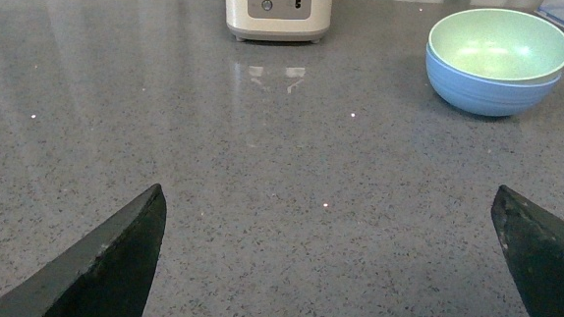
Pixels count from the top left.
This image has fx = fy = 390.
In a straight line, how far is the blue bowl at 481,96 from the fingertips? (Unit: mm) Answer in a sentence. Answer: Distance from the claw tips to the blue bowl at 481,96 is estimated at 346 millimeters.
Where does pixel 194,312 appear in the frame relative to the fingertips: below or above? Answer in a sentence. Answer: In the frame, pixel 194,312 is below the fingertips.
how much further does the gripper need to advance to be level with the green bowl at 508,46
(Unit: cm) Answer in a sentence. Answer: The forward offset of the green bowl at 508,46 from the gripper's fingertips along the gripper's pointing direction is 35.1 centimeters.
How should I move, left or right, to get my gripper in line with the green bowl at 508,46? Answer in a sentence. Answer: Measured against the claw, the green bowl at 508,46 lies right.
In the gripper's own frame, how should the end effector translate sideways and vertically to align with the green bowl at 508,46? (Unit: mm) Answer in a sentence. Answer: To center the green bowl at 508,46 on the tool axis, the gripper moves 245 millimeters to the right and 85 millimeters down.
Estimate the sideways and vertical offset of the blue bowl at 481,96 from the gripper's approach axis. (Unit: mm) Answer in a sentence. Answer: To center the blue bowl at 481,96 on the tool axis, the gripper moves 186 millimeters to the right and 109 millimeters down.
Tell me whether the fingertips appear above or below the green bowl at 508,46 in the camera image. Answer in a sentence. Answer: In the camera image, the fingertips are below the green bowl at 508,46.
